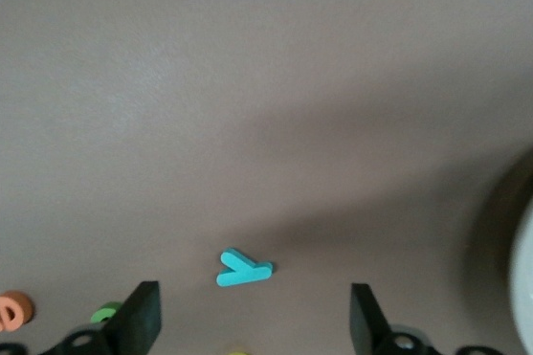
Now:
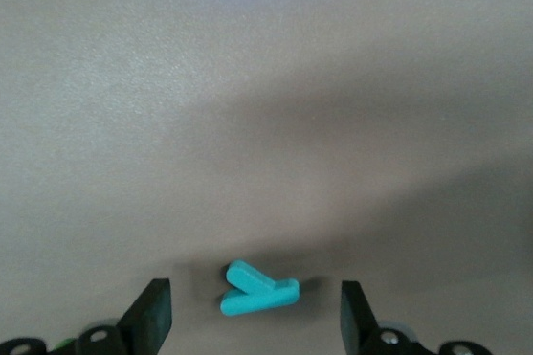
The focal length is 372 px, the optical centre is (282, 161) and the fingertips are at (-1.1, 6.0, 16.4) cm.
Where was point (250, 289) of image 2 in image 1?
[237, 268]
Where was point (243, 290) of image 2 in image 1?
[232, 268]
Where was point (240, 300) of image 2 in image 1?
[229, 275]
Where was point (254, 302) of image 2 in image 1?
[239, 277]
